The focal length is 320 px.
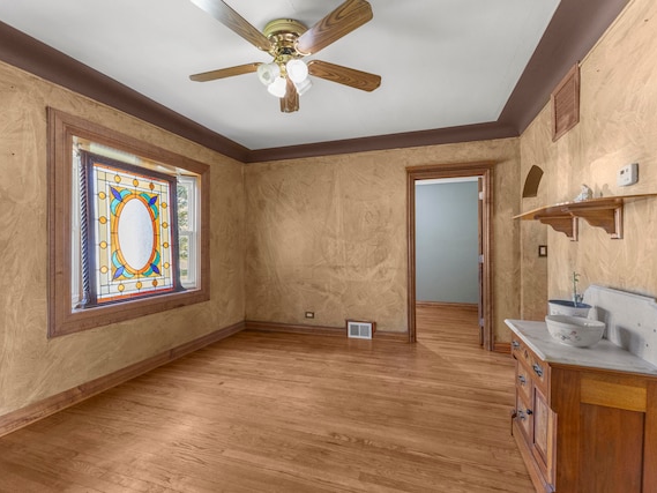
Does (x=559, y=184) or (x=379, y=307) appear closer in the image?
(x=559, y=184)

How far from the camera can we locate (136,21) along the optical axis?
1.96 metres

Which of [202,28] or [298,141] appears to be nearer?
[202,28]

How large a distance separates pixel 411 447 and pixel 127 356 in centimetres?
265

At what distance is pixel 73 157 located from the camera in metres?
2.61

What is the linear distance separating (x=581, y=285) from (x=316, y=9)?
2.50 metres

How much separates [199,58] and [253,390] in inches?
108

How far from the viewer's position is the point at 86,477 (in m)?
1.72

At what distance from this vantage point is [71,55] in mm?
2286

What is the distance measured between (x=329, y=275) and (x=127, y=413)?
108 inches

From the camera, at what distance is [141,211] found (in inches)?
127

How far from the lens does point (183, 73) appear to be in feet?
8.40

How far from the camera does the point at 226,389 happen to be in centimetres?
278

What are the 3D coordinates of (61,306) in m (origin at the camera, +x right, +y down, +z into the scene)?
(-2.09, 0.47, 2.43)

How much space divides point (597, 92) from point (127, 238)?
3912mm

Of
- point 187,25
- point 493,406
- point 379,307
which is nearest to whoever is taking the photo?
point 187,25

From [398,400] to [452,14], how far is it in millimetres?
2750

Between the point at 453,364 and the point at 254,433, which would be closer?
the point at 254,433

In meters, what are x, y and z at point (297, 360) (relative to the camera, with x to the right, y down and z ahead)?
(-0.35, 1.26, 3.49)

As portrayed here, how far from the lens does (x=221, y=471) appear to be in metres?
1.78

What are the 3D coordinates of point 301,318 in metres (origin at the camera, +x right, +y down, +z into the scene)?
(-0.39, 1.04, 4.60)

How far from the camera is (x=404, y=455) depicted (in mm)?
1926

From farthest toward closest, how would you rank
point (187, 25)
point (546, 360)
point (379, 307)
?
point (379, 307) > point (187, 25) > point (546, 360)
